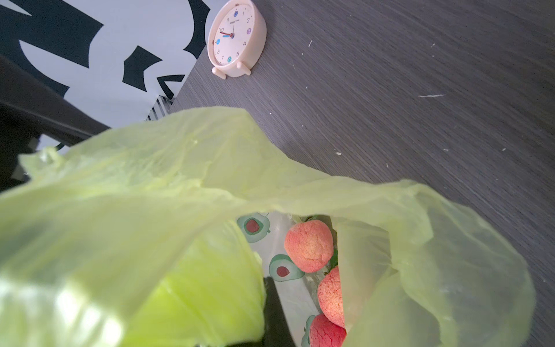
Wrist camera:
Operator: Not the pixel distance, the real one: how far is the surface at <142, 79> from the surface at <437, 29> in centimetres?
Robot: 59.7 centimetres.
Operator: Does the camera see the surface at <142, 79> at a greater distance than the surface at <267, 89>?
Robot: Yes.
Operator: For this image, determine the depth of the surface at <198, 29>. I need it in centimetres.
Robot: 49.3 centimetres.
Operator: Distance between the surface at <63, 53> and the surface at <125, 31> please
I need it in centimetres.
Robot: 12.5 centimetres.
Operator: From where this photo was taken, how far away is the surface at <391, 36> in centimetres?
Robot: 24.8 centimetres.
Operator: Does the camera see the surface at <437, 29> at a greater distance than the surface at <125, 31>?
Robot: No.
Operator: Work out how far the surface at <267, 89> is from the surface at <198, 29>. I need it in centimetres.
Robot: 29.9 centimetres.
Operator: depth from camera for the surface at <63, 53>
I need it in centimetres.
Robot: 39.3 centimetres.
